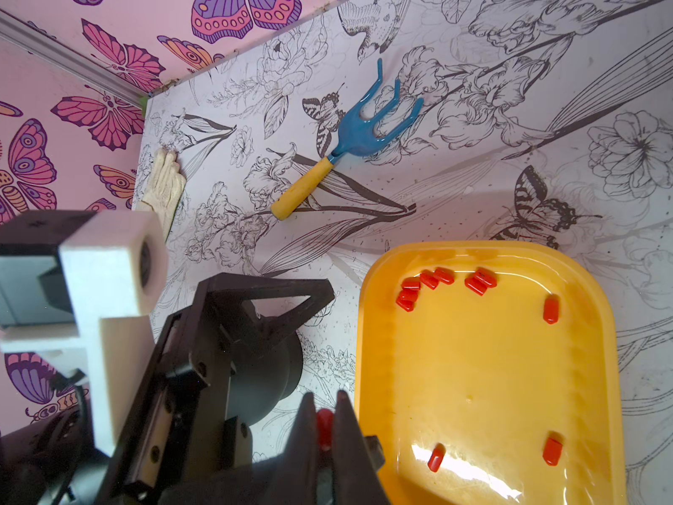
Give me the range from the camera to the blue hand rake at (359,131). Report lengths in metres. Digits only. 0.344
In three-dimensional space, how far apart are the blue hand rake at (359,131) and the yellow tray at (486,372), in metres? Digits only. 0.271
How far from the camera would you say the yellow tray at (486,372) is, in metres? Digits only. 0.259
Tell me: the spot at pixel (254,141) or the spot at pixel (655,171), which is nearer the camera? spot at pixel (655,171)
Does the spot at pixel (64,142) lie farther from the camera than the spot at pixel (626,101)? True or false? true
